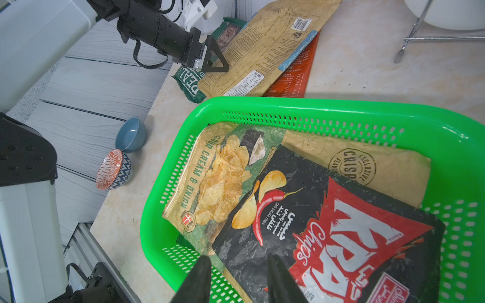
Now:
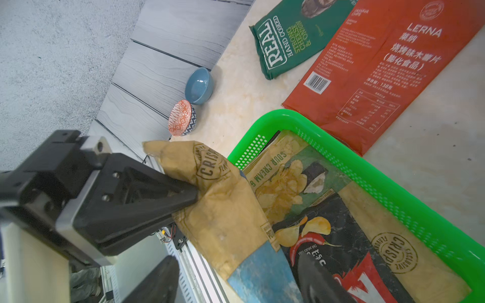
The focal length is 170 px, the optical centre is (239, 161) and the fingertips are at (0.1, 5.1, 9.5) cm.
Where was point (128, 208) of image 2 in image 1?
out of view
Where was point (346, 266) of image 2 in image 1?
[316, 204]
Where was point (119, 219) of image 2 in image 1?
out of view
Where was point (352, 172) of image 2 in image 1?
[284, 118]
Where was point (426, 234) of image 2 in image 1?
[371, 129]
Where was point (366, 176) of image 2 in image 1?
[297, 114]
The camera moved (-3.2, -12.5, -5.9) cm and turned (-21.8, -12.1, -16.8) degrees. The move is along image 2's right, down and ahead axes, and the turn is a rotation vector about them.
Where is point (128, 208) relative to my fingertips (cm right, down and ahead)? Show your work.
Match in image 1: out of view, so can't triangulate
Depth by eye ~ 11.9 cm
Right of the camera ~ -7.7 cm
Down from the camera ~ 3.0 cm
Offset = (right, down, depth) - fingertips = (-7.7, 3.0, 11.9) - (0.1, 5.1, 9.5) = (-7.8, -2.1, 2.4) cm
Between the fingers? no
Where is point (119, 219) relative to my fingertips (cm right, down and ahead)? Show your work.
Match in image 1: out of view, so can't triangulate
Depth by eye ~ 11.4 cm
Right of the camera ~ -8.0 cm
Down from the camera ~ 3.6 cm
Offset = (right, down, depth) - fingertips = (-8.0, 3.6, 11.4) - (0.1, 5.1, 9.5) = (-8.1, -1.5, 1.9) cm
Between the fingers? no
